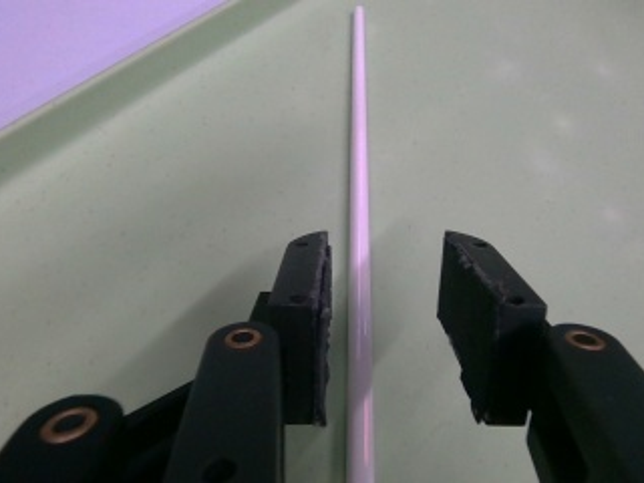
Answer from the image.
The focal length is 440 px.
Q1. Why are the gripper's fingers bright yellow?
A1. They aren't yellow; they're black.

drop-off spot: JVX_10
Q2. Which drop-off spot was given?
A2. JVX_10

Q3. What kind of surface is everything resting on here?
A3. A smooth, pale grey-green surface

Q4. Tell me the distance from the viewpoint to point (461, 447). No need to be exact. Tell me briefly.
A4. About 121 millimeters.

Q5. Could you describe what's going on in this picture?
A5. A black two-fingered gripper is open above a smooth, pale grey-green surface. A long, thin, pale pinkish rod runs up the view between its fingers. A bright lavender area fills the top left corner.

